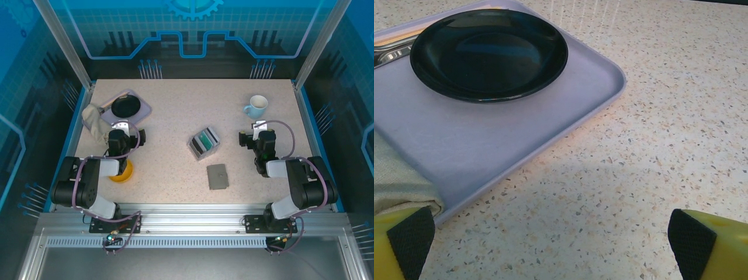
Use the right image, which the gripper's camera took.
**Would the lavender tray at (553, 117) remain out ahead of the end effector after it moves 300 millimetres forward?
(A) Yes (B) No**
B

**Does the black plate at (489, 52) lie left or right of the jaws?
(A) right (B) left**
B

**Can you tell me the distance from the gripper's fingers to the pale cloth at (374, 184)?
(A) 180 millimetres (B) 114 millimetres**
B

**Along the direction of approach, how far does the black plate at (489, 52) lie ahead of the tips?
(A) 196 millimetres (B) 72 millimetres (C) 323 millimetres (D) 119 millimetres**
A

